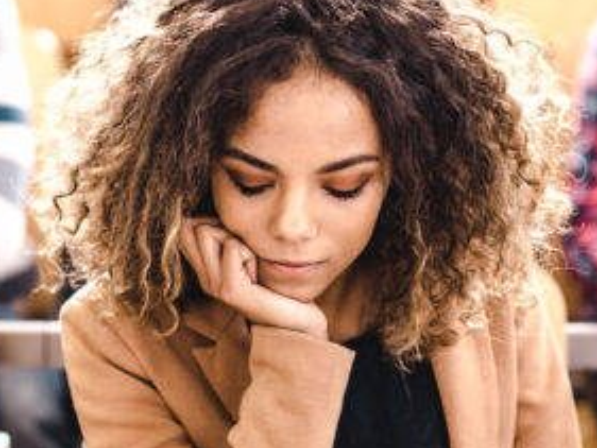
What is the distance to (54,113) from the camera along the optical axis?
1.67 meters

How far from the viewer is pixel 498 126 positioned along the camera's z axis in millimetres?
1554

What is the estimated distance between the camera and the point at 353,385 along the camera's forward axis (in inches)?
60.7

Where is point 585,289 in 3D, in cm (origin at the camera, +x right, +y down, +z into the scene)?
(42, 10, 250)

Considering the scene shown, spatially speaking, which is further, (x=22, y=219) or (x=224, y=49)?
(x=22, y=219)

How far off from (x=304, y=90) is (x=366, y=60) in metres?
0.06

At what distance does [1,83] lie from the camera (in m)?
2.35

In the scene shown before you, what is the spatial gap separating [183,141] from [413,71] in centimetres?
21

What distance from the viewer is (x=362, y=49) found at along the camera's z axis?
1.46 meters

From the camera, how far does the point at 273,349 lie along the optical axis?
1.43 metres

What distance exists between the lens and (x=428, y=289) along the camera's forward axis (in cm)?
150

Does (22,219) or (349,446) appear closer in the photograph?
(349,446)

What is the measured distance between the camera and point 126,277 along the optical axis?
150 centimetres

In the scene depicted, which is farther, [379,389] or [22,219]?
[22,219]

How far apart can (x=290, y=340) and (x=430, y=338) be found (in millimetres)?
149

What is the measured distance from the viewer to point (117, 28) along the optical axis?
1.61 metres

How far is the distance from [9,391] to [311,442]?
89cm

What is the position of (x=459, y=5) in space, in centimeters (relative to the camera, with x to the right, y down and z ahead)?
(15, -20, 160)

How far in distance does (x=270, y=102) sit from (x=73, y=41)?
6.57ft

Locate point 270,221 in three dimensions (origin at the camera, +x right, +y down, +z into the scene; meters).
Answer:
(-0.02, 0.00, 1.44)

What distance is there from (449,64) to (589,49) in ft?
3.57
